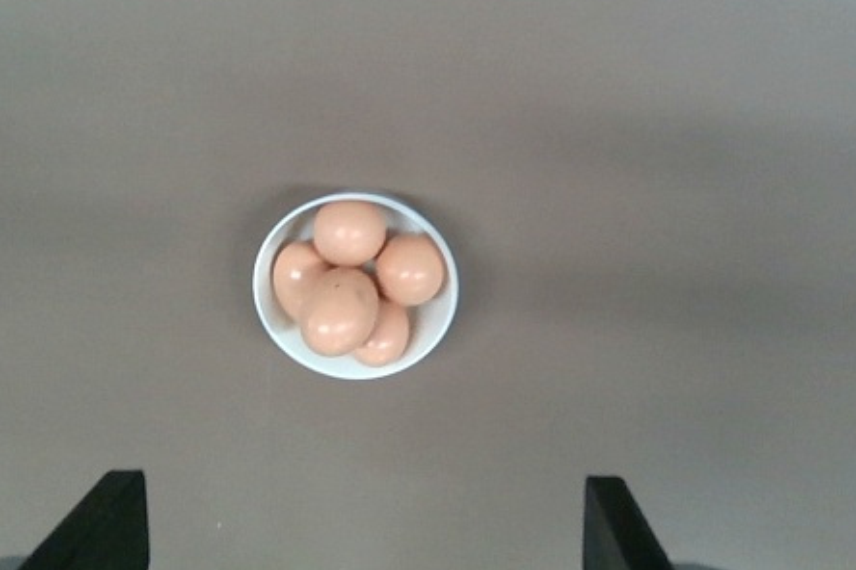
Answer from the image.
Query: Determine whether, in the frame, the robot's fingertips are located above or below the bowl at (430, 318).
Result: below
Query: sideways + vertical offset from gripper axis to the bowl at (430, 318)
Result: 1.9 cm to the right, 3.4 cm down
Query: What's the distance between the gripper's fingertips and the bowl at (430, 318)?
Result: 29.2 cm
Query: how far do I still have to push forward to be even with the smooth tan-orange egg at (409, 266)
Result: 26.4 cm
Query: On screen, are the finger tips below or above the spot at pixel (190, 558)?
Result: above
